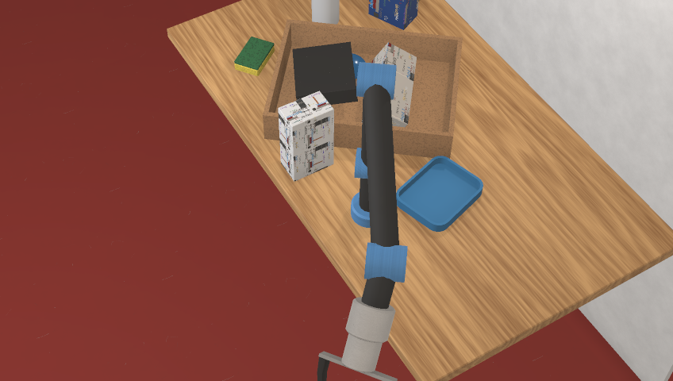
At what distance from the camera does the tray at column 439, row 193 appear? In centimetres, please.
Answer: 213
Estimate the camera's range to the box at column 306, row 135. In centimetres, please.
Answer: 206
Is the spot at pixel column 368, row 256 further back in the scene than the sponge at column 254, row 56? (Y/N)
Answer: N
